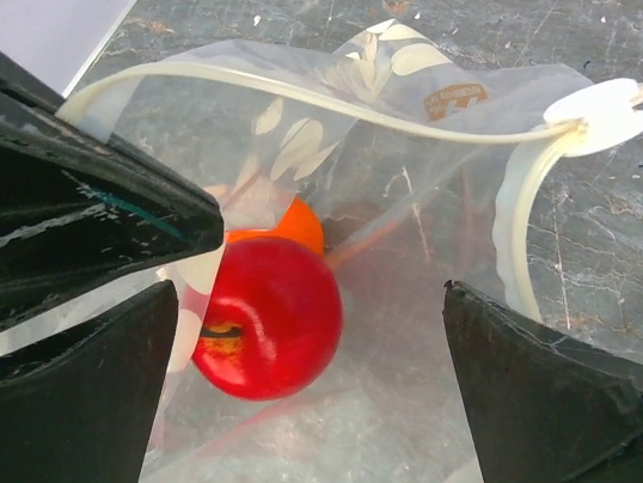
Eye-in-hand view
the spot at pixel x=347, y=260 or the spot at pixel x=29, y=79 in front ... the spot at pixel x=29, y=79
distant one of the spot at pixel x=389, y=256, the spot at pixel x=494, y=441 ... the spot at pixel x=389, y=256
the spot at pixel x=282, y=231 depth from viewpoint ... 11.3 inches
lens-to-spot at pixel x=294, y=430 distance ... 12.2 inches
